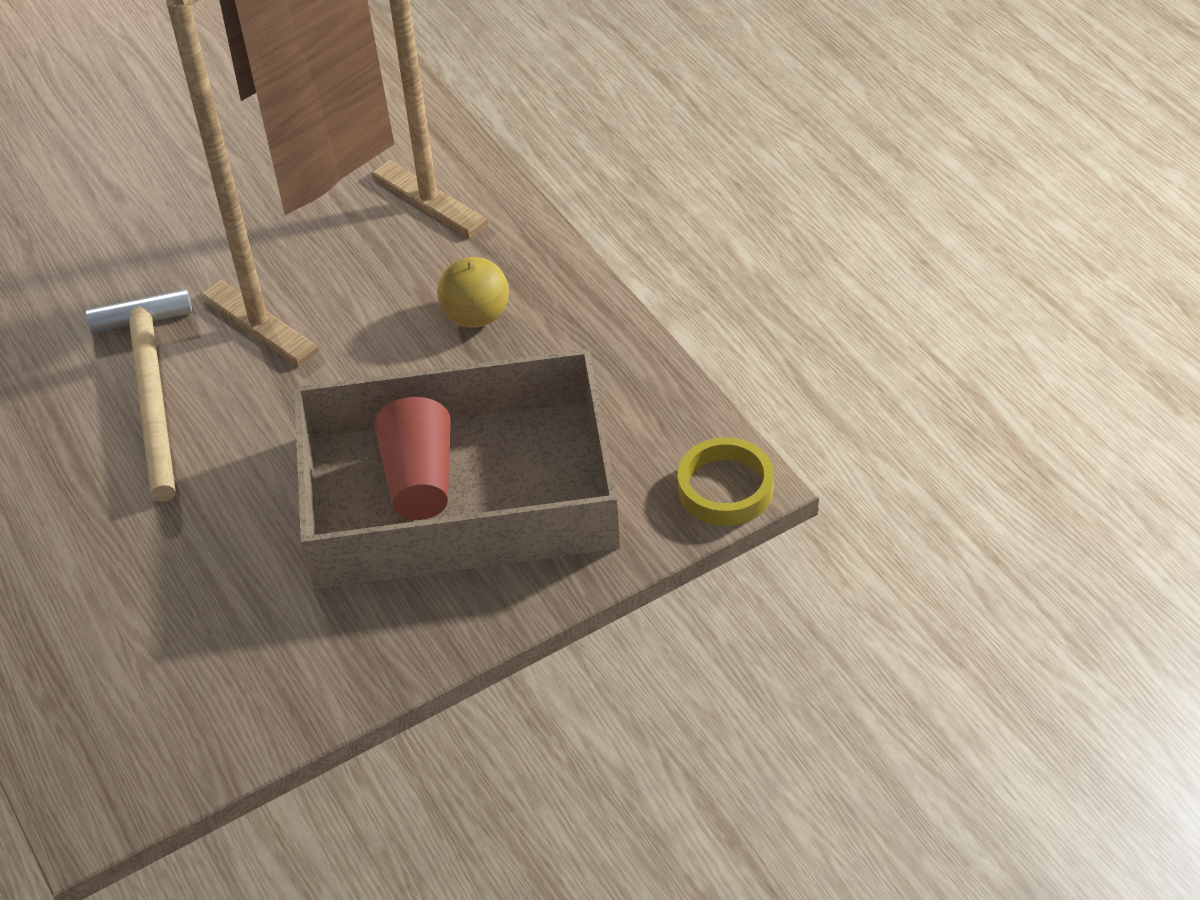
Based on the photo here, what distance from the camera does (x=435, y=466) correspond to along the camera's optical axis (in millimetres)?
1914

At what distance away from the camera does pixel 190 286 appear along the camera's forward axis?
7.174 ft

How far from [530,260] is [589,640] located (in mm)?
658

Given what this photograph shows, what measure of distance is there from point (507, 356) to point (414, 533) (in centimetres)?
30.5

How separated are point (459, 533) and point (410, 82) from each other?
540 millimetres

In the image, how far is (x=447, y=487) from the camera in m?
1.921

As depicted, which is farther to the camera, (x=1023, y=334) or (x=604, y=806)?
(x=1023, y=334)

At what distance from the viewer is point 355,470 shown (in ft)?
6.546

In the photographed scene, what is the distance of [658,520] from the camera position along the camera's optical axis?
1.938 meters

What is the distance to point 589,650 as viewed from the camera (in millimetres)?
2637

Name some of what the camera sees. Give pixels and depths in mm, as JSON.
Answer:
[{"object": "cup", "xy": [415, 455], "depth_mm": 1913}]

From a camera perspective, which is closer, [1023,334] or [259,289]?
[259,289]

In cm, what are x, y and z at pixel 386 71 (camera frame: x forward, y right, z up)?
(242.0, -26.3, 46.6)

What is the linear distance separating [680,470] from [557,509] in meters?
0.153

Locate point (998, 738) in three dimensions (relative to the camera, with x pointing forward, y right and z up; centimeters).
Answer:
(251.8, 51.0, -37.0)

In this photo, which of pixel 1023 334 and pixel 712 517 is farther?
pixel 1023 334

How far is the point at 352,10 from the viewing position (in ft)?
6.484

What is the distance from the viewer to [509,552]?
6.233 ft
